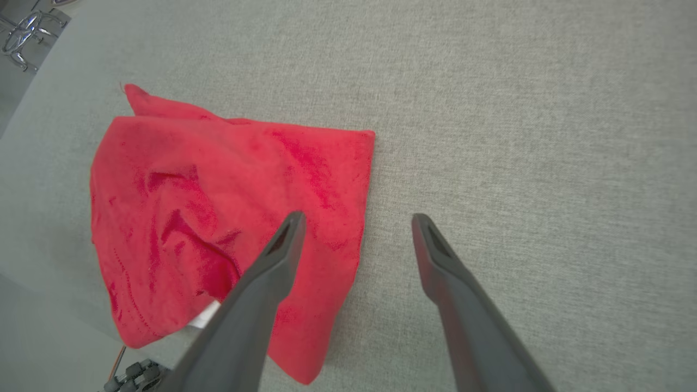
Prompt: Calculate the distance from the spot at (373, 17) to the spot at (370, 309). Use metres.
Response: 0.222 metres

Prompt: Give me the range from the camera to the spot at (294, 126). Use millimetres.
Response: 171 millimetres

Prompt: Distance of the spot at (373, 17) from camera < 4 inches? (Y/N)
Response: N

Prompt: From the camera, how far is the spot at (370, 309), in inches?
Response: 6.5 inches

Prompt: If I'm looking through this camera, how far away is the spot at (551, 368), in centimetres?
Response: 13.5 centimetres

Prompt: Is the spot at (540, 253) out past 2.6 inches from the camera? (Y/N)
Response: Y

